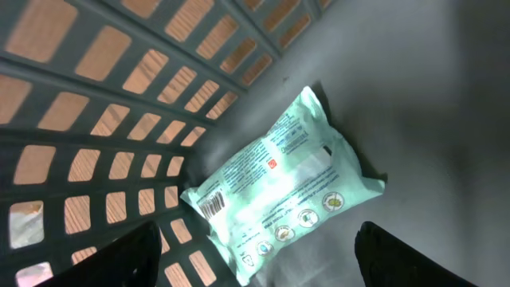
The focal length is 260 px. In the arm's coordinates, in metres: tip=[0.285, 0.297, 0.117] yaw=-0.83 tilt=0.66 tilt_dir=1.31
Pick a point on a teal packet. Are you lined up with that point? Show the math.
Teal packet: pixel (289, 182)
Spot straight below the gripper: (300, 207)
Gap right in the picture ≈ -0.006 m
Gap up in the picture ≈ 0.015 m
Picture right, in the arm's axes = (cos(yaw), sin(yaw)) = (cos(-0.83), sin(-0.83)) = (0.675, -0.738)
Picture up, in the arm's axes = (-sin(yaw), cos(yaw)) = (0.738, 0.675)
Move = gap right · picture right + gap up · picture up = -0.006 · (0.675, -0.738) + 0.015 · (0.738, 0.675) = (0.007, 0.015) m
Target = tip + move = (0.285, 0.297) + (0.007, 0.015) = (0.292, 0.312) m
Length of the move = √(0.007² + 0.015²) = 0.017 m
Lined up (within 0.02 m)? 0.017 < 0.02, so yes
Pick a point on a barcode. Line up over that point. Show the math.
Barcode: pixel (213, 206)
Spot straight below the gripper: (300, 207)
Gap right in the picture ≈ -0.065 m
Gap up in the picture ≈ -0.004 m
Picture right, in the arm's axes = (cos(yaw), sin(yaw)) = (cos(-0.83), sin(-0.83)) = (0.675, -0.738)
Picture up, in the arm's axes = (-sin(yaw), cos(yaw)) = (0.738, 0.675)
Move = gap right · picture right + gap up · picture up = -0.065 · (0.675, -0.738) + (-0.004) · (0.738, 0.675) = (-0.047, 0.045) m
Target = tip + move = (0.285, 0.297) + (-0.047, 0.045) = (0.238, 0.342) m
Length of the move = √((-0.047)² + 0.045²) = 0.065 m
Lined up to begin with (within 0.02 m)? 0.065 ≥ 0.02, so no
